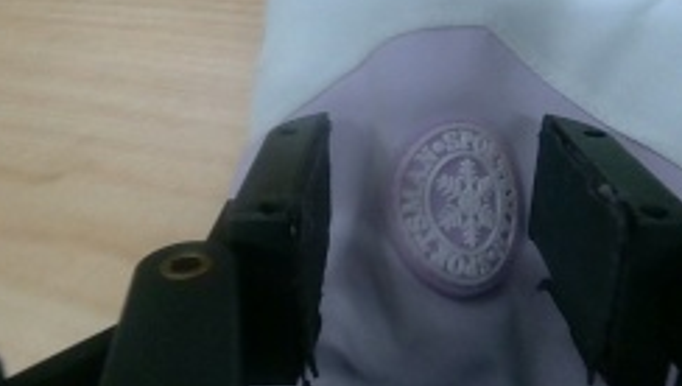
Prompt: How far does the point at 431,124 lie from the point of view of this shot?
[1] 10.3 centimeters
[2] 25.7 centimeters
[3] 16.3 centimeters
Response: 1

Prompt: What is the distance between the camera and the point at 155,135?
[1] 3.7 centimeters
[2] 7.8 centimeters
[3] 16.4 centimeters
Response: 3

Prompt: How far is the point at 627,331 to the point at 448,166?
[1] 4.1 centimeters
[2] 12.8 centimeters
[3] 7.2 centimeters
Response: 1

